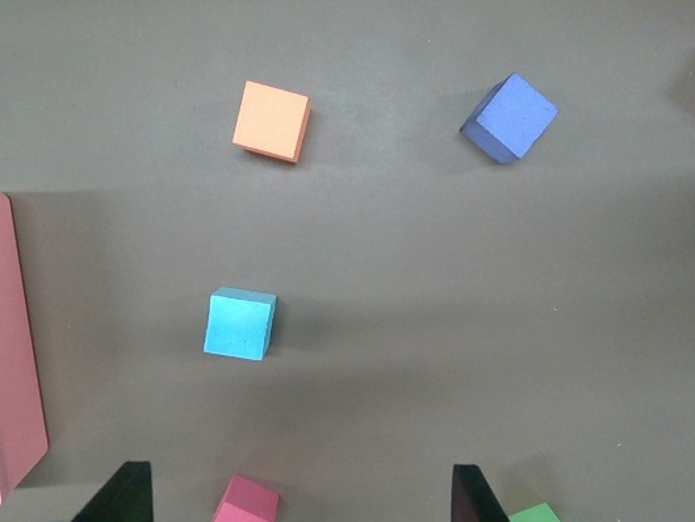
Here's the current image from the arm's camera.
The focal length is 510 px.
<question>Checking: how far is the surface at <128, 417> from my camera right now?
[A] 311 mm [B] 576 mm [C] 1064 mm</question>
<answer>B</answer>
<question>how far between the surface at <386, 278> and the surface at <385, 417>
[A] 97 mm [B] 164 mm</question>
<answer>B</answer>
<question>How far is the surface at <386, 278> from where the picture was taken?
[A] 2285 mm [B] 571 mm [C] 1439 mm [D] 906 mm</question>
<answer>B</answer>
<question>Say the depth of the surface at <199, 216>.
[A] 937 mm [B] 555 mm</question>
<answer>B</answer>
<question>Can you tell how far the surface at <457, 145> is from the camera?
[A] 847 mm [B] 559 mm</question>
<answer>B</answer>
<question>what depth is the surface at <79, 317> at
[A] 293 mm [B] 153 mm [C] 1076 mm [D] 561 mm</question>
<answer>D</answer>
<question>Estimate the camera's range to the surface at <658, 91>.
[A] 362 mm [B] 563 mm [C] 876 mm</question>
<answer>B</answer>
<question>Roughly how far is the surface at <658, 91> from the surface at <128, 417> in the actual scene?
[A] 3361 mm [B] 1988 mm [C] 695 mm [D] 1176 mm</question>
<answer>C</answer>
